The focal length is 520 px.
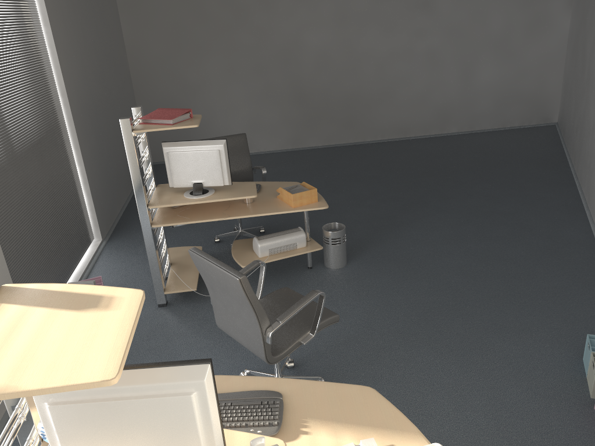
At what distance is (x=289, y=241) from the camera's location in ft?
14.3

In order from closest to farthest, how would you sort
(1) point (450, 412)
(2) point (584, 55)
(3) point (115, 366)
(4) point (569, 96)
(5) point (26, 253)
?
(3) point (115, 366) → (1) point (450, 412) → (5) point (26, 253) → (2) point (584, 55) → (4) point (569, 96)

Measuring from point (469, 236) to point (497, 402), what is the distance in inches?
91.2

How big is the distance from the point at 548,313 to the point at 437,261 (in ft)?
3.59

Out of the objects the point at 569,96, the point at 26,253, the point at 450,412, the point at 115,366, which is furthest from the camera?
the point at 569,96

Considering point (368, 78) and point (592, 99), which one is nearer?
point (592, 99)

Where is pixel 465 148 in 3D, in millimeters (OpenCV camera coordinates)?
(2586, -1152, 7949)

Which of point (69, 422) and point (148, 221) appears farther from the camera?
point (148, 221)

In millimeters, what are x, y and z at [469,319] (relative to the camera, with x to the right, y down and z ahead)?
(1267, 712, 3790)

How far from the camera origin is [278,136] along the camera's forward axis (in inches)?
333

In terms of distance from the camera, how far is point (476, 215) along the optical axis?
218 inches

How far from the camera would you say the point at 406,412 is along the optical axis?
299 centimetres

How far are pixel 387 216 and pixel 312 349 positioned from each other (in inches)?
96.7

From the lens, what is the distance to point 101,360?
48.3 inches

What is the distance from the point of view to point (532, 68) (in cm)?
850

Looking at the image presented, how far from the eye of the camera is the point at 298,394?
2.14 m

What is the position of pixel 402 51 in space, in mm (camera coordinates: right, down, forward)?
(1662, -2721, 8166)

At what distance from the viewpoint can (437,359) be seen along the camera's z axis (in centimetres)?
341

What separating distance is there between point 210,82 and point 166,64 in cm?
69

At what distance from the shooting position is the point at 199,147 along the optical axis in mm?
3985

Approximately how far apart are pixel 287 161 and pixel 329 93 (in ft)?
4.44

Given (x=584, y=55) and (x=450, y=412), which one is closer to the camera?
(x=450, y=412)

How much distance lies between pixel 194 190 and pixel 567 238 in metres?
3.50
